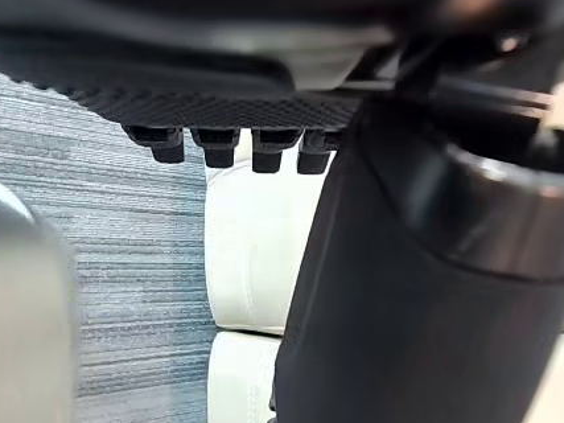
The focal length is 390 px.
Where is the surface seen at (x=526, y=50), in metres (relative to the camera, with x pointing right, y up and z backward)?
(0.031, 0.021, -0.054)

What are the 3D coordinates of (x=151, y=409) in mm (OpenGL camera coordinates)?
(-206, -310, -598)

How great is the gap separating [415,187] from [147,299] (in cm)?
63.0

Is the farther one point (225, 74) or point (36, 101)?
point (36, 101)

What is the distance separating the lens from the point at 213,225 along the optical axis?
1.984 ft

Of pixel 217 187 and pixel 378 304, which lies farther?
pixel 217 187

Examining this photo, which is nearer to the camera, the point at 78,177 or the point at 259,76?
the point at 259,76

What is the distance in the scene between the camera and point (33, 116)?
55.4 centimetres

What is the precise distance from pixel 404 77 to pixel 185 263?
64.0 centimetres

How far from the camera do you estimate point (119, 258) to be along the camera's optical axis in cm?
60.4

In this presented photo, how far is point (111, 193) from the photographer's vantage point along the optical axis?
23.81 inches

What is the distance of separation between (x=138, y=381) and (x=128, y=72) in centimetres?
63.9

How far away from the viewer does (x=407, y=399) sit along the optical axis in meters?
0.06

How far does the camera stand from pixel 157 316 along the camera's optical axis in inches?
24.52

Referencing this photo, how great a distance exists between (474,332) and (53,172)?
627 mm

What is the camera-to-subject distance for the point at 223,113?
0.07m

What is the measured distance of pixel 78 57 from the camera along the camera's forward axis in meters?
0.05

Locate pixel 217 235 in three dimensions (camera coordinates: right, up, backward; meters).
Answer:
(-0.100, -0.038, -0.596)

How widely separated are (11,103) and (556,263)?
665 millimetres

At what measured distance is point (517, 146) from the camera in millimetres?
57

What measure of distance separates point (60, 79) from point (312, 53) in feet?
0.13
